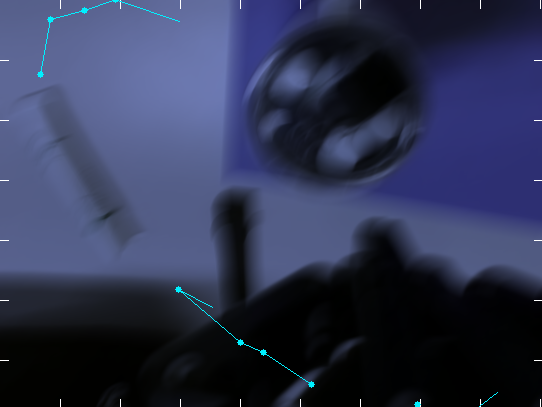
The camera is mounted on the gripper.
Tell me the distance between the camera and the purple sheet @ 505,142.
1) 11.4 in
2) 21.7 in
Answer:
1)
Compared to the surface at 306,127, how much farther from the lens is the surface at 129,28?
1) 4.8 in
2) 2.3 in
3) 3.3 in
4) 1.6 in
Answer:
3)
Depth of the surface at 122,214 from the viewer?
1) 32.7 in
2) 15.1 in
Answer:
2)
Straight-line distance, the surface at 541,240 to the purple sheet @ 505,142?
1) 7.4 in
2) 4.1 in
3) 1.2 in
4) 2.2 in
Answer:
2)
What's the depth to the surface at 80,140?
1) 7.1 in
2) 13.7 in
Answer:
2)
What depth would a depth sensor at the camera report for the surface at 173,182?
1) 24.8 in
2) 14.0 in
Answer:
2)
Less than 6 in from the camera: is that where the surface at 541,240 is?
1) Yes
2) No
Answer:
2)
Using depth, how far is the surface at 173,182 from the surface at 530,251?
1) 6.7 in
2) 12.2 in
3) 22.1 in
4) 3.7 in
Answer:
2)
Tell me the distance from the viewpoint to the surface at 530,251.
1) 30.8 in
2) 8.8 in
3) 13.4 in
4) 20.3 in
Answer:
3)
